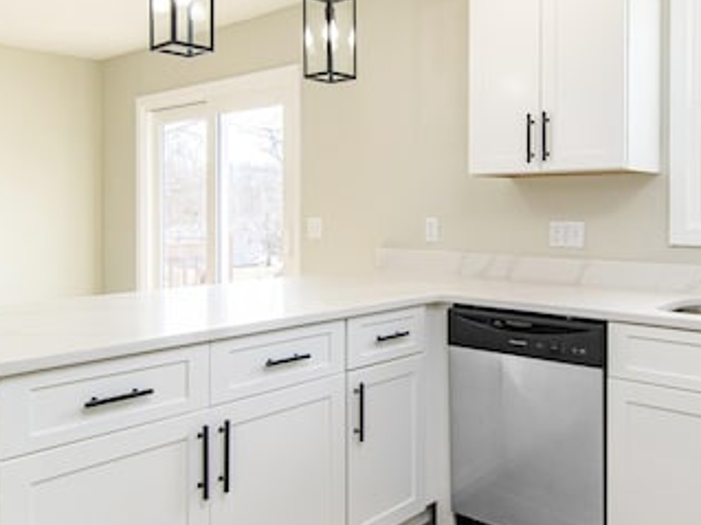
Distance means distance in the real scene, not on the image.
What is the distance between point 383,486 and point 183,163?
330 cm

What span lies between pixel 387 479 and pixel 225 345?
892 mm

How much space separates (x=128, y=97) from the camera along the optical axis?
5473 millimetres

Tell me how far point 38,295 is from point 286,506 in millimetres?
4202

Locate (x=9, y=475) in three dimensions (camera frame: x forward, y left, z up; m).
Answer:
(1.57, 0.70, -0.44)

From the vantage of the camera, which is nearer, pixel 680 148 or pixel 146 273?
pixel 680 148

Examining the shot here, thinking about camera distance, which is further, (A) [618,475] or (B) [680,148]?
(B) [680,148]

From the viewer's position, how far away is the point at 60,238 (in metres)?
5.68

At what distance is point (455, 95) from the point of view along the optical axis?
10.6 feet

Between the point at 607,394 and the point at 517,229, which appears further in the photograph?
the point at 517,229

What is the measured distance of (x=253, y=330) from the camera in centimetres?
199

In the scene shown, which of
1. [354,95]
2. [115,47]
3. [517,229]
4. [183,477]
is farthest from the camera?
[115,47]

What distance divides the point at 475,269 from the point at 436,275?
0.23 metres

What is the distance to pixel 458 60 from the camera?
126 inches

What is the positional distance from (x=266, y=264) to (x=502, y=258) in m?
1.86

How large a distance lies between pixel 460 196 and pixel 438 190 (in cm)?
14

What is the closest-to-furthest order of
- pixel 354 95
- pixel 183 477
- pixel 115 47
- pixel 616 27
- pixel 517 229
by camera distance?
1. pixel 183 477
2. pixel 616 27
3. pixel 517 229
4. pixel 354 95
5. pixel 115 47

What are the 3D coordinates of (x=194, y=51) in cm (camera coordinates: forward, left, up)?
(216, 47, 65)

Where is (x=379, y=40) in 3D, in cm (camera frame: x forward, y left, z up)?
(357, -16, 117)

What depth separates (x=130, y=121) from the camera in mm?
5450

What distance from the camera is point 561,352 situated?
219 centimetres

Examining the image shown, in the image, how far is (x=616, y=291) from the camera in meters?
2.60

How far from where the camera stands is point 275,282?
301cm
